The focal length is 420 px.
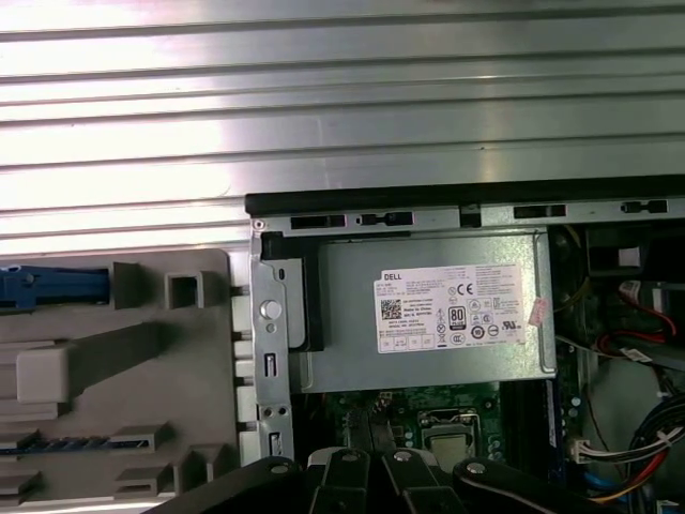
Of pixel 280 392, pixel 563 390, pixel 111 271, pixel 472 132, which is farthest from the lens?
pixel 472 132

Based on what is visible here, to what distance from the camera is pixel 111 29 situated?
377 millimetres

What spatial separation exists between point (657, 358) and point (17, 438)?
19.29 inches

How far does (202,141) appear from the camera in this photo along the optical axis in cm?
37.6

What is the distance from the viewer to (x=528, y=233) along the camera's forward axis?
0.720ft

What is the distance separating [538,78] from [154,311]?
402 millimetres

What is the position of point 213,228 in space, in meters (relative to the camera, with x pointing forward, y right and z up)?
(0.375, -0.114, 0.029)

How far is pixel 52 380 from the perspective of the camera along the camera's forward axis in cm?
22.6

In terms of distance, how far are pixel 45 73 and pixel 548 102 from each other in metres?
0.455

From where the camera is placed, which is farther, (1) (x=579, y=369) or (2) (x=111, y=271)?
(1) (x=579, y=369)

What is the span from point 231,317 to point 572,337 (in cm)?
29.5

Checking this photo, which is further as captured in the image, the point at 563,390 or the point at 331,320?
the point at 563,390

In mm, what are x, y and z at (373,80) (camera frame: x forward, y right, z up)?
(381, 27, 163)

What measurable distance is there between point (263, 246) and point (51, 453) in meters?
0.306

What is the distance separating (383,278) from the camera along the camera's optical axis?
0.714ft

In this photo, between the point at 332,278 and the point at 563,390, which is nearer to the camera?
the point at 332,278

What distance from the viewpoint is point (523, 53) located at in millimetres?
384

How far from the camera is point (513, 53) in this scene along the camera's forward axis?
384 mm

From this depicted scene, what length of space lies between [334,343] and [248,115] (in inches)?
9.83

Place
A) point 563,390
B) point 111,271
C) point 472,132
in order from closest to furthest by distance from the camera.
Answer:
point 111,271, point 563,390, point 472,132

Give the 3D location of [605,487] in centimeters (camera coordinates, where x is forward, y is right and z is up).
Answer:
(33.3, 20.9, -18.0)

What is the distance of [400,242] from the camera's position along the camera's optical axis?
0.218 m

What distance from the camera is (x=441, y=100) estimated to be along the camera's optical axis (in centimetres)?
38.2
